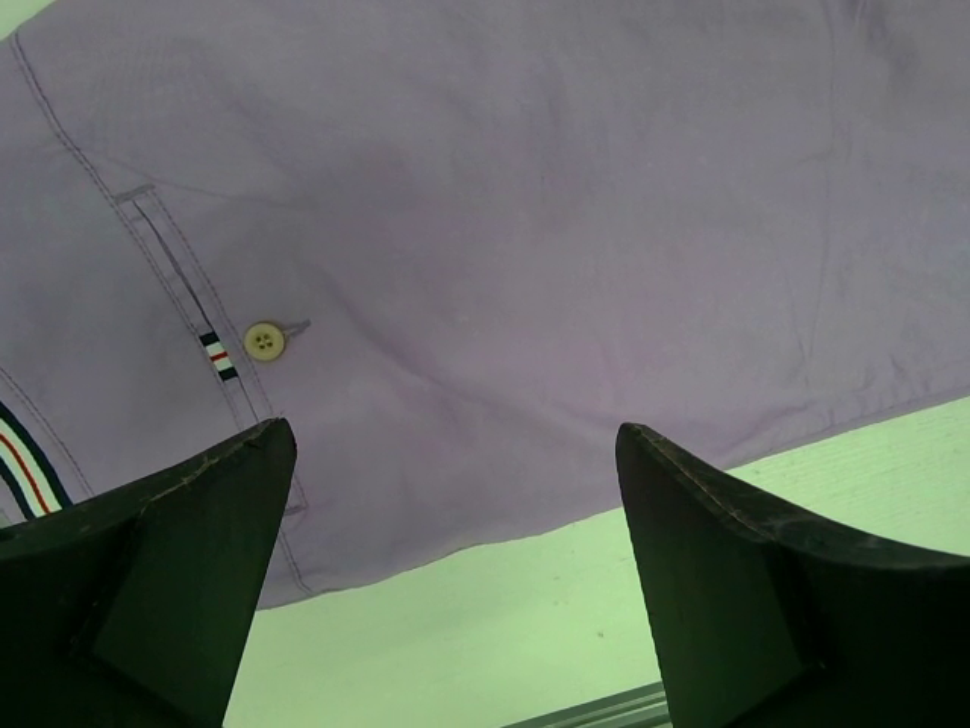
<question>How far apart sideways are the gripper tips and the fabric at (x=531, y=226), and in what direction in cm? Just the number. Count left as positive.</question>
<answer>-2.8</answer>
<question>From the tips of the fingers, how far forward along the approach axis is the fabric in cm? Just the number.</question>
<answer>11.4</answer>
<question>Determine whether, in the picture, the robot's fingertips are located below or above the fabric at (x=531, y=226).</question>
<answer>below</answer>
